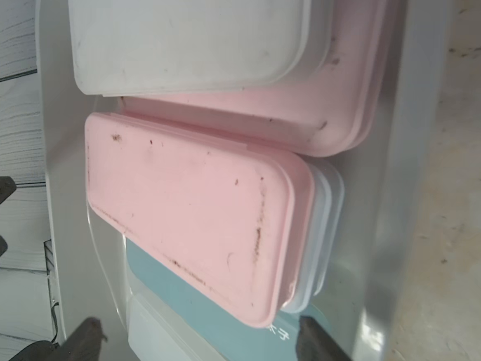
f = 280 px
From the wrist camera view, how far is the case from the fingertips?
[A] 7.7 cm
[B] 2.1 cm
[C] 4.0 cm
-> A
